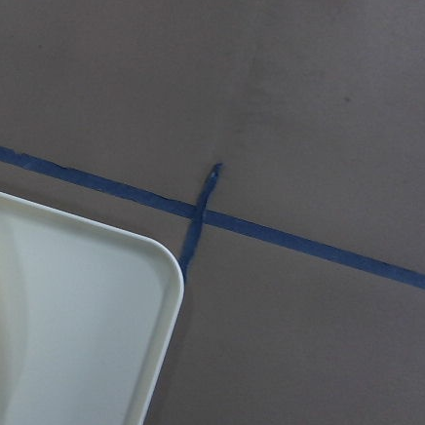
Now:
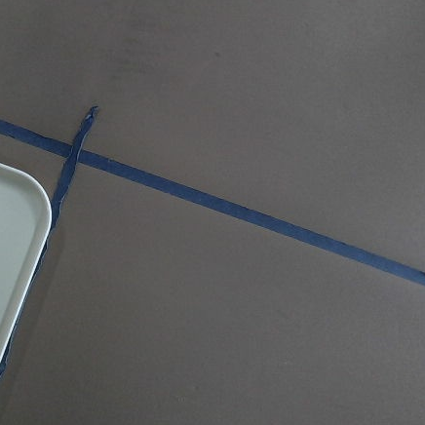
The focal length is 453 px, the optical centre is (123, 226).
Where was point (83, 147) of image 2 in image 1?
[208, 207]
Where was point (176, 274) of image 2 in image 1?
[315, 339]
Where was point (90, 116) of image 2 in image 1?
[214, 174]
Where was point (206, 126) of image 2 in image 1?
[337, 177]
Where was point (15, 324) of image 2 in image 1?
[150, 399]
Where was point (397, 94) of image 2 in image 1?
out of view
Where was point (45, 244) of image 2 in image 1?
[178, 313]
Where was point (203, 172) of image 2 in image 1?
[337, 227]
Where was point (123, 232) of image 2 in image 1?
[255, 296]
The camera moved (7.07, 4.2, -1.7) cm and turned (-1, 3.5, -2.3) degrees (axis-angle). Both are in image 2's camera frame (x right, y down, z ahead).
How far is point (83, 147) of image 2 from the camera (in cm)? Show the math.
In image 1: (208, 207)
Lens distortion: small
Without the rotation = (208, 207) rotated by (1, -3.5, 2.3) degrees = (181, 202)
Disparity in x = 181 − 83 = 98 px
Pixels from centre = 181 − 123 = 58 px
Depth = (focal length × move right − pixels from centre × move ahead) / disparity = (453 × 7.07 − 58 × (-1.7)) / 98 = (3202.71 − (-98.6)) / 98 = 3301.31 / 98 = 33.7 cm
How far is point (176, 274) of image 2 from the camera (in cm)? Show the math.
In image 1: (315, 339)
Lens distortion: small
Without the rotation = (315, 339) rotated by (1, -3.5, 2.3) degrees = (278, 335)
Disparity in x = 278 − 176 = 102 px
Pixels from centre = 278 − 123 = 155 px
Depth = (focal length × move right − pixels from centre × move ahead) / disparity = (453 × 7.07 − 155 × (-1.7)) / 102 = (3202.71 − (-263.5)) / 102 = 3466.21 / 102 = 34.0 cm
